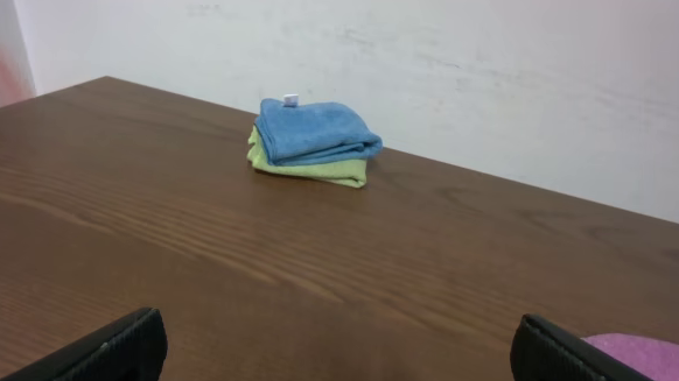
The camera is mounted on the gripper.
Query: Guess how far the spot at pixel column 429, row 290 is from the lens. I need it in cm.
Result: roughly 36 cm
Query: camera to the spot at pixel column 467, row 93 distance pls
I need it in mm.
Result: roughly 599 mm
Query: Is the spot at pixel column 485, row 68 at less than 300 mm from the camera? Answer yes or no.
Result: no
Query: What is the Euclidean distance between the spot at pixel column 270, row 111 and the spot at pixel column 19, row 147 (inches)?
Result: roughly 12 in
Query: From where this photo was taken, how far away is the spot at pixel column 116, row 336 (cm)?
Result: roughly 8 cm
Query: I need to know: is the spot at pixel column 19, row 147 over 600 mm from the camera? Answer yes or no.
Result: no
